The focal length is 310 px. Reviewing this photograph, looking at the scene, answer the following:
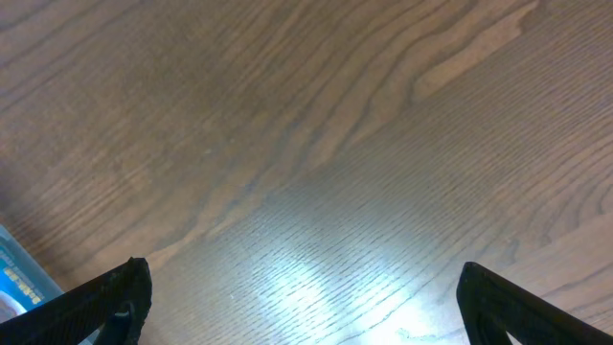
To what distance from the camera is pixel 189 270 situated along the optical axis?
29.8cm

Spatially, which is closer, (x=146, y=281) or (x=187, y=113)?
(x=146, y=281)

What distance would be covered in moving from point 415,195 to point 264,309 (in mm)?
181

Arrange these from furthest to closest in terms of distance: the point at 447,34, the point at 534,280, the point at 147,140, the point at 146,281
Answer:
the point at 534,280 > the point at 147,140 > the point at 447,34 > the point at 146,281

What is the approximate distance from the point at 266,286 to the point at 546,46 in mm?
322

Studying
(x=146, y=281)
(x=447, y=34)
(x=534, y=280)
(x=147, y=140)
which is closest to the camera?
(x=146, y=281)

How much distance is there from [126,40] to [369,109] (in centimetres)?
21.2

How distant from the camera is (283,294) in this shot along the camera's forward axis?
301 millimetres

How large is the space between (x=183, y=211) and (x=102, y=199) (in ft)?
0.248

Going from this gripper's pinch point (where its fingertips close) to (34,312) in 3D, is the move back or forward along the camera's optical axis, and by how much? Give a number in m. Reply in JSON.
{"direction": "back", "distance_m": 0.033}

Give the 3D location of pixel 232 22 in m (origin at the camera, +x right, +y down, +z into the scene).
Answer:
(-0.059, -0.122, 0.254)

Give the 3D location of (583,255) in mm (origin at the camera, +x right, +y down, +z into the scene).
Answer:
(263, 79, 289)

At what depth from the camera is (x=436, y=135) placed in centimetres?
26.9

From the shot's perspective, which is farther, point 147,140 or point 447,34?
point 147,140

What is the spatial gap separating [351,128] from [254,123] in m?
0.085

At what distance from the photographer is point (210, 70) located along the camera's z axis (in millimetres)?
262

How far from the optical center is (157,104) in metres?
0.268

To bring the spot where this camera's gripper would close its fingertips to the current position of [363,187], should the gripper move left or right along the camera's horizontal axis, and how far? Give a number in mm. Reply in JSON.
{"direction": "right", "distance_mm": 54}

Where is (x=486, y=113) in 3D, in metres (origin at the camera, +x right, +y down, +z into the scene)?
(0.157, -0.049, 0.265)

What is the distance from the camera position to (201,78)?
26.3cm

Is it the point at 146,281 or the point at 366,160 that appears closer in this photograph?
the point at 146,281

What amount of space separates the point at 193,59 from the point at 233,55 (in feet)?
0.110

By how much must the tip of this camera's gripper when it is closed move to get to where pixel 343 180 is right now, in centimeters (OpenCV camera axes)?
(3.6, -2.6, 18.4)

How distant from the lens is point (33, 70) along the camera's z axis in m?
0.264

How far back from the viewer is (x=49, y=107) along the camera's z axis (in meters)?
0.270

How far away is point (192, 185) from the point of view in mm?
281

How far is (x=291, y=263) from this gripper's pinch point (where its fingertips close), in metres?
0.207
